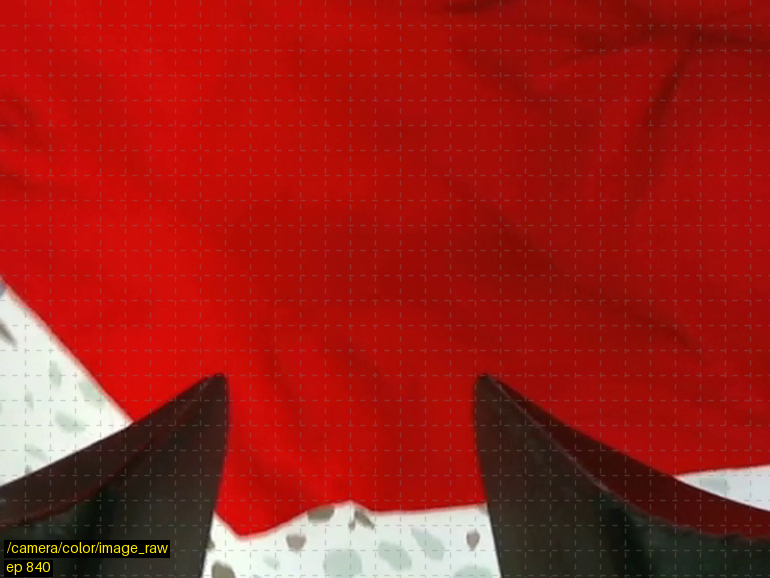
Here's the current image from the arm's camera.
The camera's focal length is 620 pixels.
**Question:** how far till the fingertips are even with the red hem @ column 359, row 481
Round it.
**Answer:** ~2 centimetres

